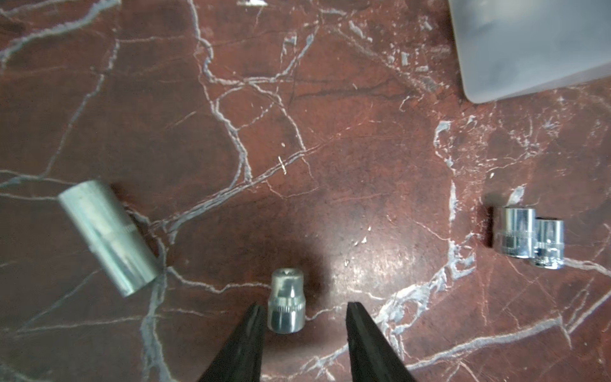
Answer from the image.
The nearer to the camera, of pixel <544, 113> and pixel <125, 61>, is pixel <125, 61>.
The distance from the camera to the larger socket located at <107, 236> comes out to 8.9 centimetres.
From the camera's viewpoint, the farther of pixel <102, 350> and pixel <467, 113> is pixel <467, 113>.
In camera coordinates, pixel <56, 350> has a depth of 10.0 centimetres.
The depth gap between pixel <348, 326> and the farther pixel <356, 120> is 2.4 centimetres.
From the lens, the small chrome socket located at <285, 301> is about 9.9 centimetres away.
